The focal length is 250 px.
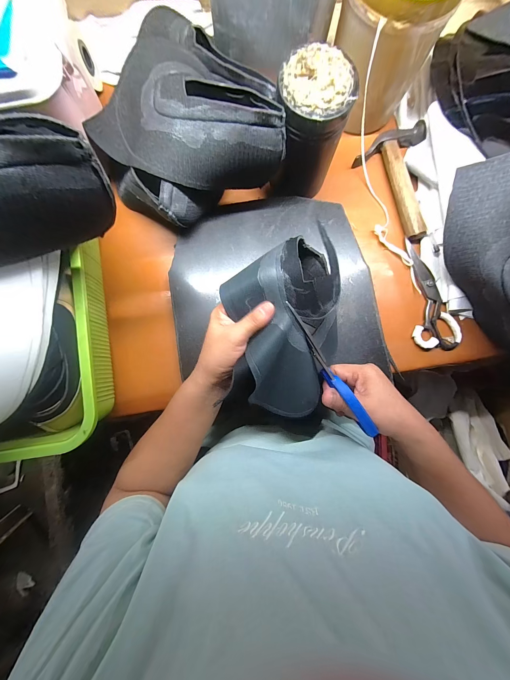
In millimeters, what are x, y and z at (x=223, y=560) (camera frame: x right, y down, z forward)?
(-24, 173, 193)

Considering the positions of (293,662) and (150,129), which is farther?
(150,129)

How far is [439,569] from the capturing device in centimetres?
18.5

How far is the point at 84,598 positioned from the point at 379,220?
567mm

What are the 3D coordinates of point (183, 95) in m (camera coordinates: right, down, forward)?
(-0.083, -0.282, 0.283)

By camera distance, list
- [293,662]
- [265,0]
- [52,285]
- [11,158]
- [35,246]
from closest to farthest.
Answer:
[293,662] < [11,158] < [35,246] < [52,285] < [265,0]

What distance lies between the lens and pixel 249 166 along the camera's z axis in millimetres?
323

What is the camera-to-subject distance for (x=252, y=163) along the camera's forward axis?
1.050 feet

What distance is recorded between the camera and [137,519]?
9.84 inches

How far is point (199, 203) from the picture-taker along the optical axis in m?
0.379

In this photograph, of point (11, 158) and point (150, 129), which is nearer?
point (11, 158)

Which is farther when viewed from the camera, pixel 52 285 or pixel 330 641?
pixel 52 285

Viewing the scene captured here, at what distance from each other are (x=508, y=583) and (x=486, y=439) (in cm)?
66.3

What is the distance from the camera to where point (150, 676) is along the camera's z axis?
0.144m

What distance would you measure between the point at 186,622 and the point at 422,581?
0.169m

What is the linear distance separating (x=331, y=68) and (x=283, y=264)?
0.229 metres

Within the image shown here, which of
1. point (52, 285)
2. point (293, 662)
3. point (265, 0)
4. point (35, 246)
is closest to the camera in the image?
point (293, 662)

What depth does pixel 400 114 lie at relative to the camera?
417 millimetres

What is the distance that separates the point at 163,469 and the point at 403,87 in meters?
0.635

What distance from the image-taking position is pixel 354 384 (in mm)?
301

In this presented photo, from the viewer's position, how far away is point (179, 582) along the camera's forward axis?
18.4cm

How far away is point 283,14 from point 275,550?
0.588 metres

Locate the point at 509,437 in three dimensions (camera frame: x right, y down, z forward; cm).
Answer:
(84.3, 32.2, 81.2)
